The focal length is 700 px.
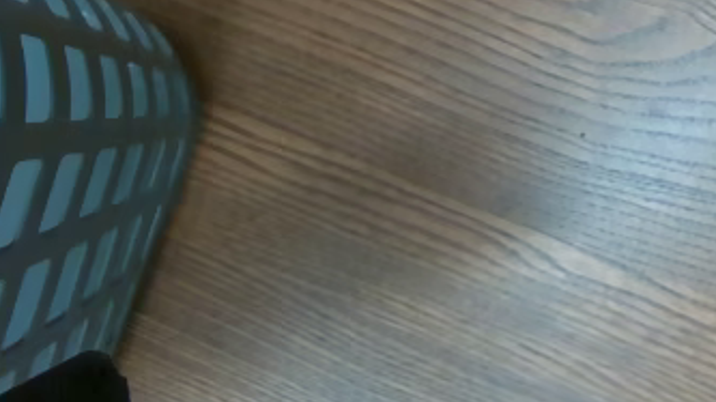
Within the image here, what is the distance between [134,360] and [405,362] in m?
0.137

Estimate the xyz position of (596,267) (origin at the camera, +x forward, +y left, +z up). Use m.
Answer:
(0.336, -0.118, -0.034)

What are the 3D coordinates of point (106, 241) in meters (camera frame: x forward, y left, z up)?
(0.279, 0.090, -0.014)

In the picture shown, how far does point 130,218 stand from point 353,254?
0.358 ft

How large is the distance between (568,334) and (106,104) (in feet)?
0.764

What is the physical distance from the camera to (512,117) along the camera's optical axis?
334 millimetres

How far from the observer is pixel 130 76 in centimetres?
25.7

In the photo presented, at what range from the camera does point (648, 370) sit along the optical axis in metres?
0.338

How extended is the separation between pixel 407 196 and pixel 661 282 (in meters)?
0.134

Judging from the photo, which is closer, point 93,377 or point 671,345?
point 93,377

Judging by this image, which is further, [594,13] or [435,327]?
[435,327]

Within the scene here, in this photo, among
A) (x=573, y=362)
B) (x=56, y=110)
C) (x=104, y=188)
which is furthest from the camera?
(x=573, y=362)

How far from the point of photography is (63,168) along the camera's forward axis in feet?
0.726

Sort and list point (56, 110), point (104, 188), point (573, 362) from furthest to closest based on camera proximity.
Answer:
point (573, 362) → point (104, 188) → point (56, 110)

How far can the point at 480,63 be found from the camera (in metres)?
0.334

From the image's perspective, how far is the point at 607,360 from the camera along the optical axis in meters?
0.341

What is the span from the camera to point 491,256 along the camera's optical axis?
1.132 feet

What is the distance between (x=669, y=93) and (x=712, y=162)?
0.133ft

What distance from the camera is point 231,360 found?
0.377 metres

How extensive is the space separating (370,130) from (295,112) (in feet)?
0.125

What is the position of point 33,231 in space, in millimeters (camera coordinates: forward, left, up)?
(219, 90, -8)

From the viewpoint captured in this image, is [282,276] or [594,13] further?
[282,276]

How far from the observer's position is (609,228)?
0.332 metres
